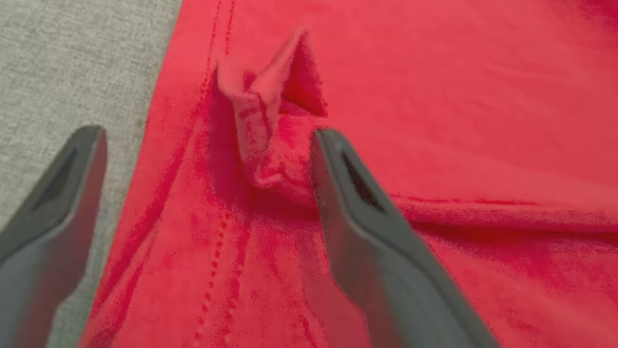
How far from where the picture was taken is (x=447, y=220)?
129 millimetres

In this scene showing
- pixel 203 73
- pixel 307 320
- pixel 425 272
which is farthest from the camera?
pixel 203 73

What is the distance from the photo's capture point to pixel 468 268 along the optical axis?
0.417 feet

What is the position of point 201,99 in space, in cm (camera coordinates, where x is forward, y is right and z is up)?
(13.0, -2.7, 1.9)

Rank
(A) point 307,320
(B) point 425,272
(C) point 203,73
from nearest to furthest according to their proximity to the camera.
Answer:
1. (B) point 425,272
2. (A) point 307,320
3. (C) point 203,73

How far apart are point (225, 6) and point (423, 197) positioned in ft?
0.27

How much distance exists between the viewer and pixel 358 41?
170 millimetres

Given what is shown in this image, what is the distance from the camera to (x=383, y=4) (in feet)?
0.61

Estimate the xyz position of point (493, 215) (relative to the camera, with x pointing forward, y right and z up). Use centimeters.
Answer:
(13.1, 4.2, -0.9)

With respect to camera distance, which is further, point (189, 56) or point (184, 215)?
point (189, 56)

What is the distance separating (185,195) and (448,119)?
84 millimetres

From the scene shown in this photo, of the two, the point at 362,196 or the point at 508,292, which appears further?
the point at 508,292

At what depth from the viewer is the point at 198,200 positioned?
11.3 cm

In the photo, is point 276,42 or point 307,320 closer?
point 307,320

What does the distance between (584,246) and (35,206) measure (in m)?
0.13

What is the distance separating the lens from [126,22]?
0.472 feet

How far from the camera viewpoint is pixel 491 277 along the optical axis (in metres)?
0.13

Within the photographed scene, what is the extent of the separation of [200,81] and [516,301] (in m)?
0.09

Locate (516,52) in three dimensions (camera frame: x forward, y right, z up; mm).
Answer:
(191, 71, 43)

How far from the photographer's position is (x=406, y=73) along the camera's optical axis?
0.17 meters

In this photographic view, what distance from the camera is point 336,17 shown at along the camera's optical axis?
0.17 metres

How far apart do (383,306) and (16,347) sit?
1.98 inches
